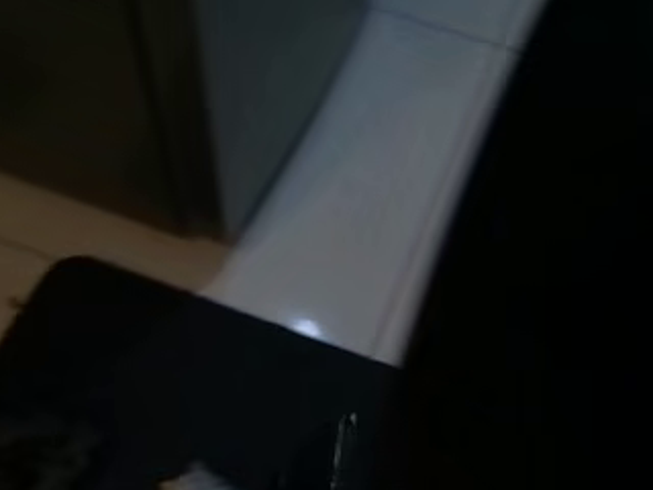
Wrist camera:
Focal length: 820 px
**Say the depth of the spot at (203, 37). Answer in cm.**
64.0 centimeters.

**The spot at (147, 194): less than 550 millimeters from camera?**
Nope.

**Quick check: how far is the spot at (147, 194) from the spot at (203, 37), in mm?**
236 millimeters.

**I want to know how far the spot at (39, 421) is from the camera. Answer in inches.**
28.3 inches.

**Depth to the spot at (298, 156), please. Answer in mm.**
952 millimeters.

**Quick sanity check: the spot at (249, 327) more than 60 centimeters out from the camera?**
Yep.

